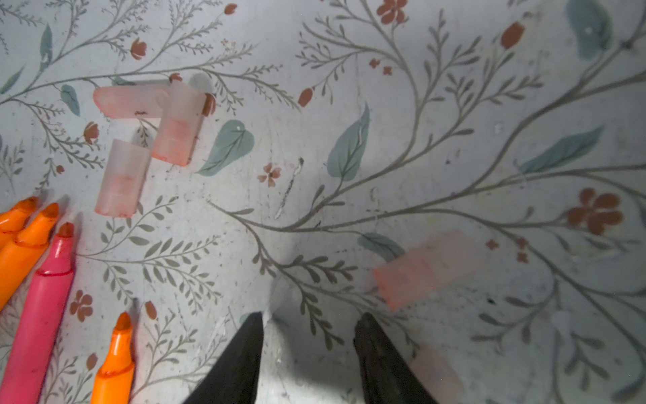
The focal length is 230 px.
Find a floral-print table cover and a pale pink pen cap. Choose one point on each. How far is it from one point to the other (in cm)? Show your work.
Floral-print table cover: pixel (398, 121), depth ≈ 9.6 cm
Pale pink pen cap: pixel (129, 157), depth ≈ 11.2 cm
Offset in the image plane ≈ 12.8 cm
Depth offset = 11.2 − 9.6 = 1.6 cm
Total distance = √(offset in the image plane² + depth offset²) = √(12.8² + 1.6²) = 12.9 cm
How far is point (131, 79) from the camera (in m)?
0.127
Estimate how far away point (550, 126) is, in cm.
8.4
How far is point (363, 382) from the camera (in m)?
0.092
